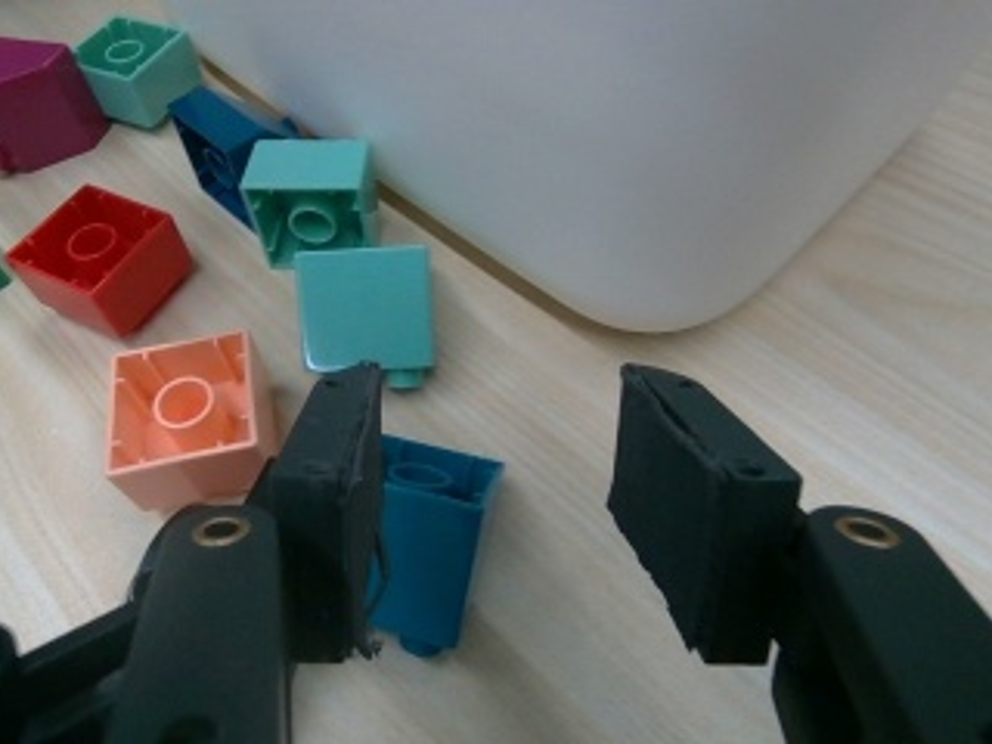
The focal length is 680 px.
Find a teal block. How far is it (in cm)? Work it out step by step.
Position in the image: (308, 178)
Opposite edges: (250, 210), (370, 179)
Span in pixels = √((370 − 250)² + (210 − 179)²) = 124 px
Actual span ≈ 3.4 cm
Depth = focal length × actual span / span in pixels = 680 × 3.4 / 124 = 18.6 cm
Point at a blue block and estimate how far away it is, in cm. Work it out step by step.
Position in the image: (441, 482)
Opposite edges: (397, 634), (442, 450)
Span in pixels = √((442 − 397)² + (634 − 450)²) = 189 px
Actual span ≈ 3.8 cm
Depth = focal length × actual span / span in pixels = 680 × 3.8 / 189 = 13.7 cm
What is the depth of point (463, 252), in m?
0.20
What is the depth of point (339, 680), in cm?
13.5
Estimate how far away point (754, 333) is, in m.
0.18
